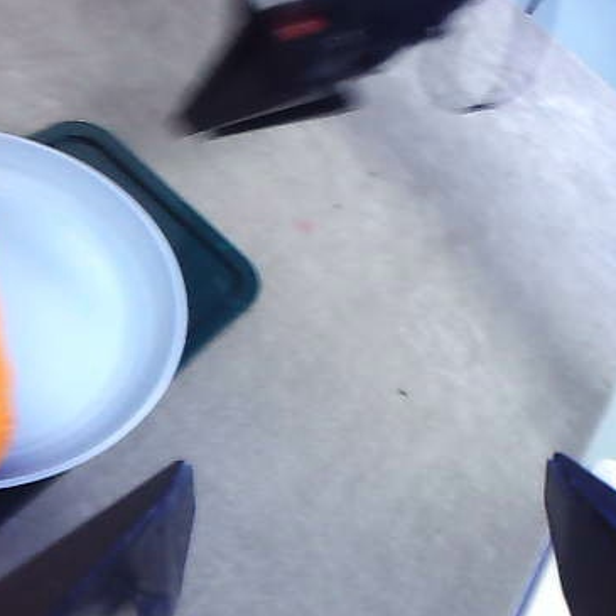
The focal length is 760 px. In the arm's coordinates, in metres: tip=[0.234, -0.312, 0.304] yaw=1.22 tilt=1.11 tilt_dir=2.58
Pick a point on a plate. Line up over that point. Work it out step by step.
Plate: pixel (86, 280)
Spot straight below the gripper: below the picture
Error right in the picture: about -0.066 m
Error up in the picture: about 0.236 m
Picture right, in the arm's axes = (cos(yaw), sin(yaw)) = (cos(1.22), sin(1.22)) = (0.344, 0.939)
Picture up, in the arm's axes = (-sin(yaw), cos(yaw)) = (-0.939, 0.344)
Move = error right * picture right + error up * picture up = -0.066 * (0.344, 0.939) + 0.236 * (-0.939, 0.344) = (-0.244, 0.019) m
New position = tip + move = (0.234, -0.312) + (-0.244, 0.019) = (-0.010, -0.293) m
Distance to move = sqrt((-0.244)^2 + 0.019^2) = 0.245 m
Lined up already (within 0.02 m)? 0.245 >= 0.02, so no
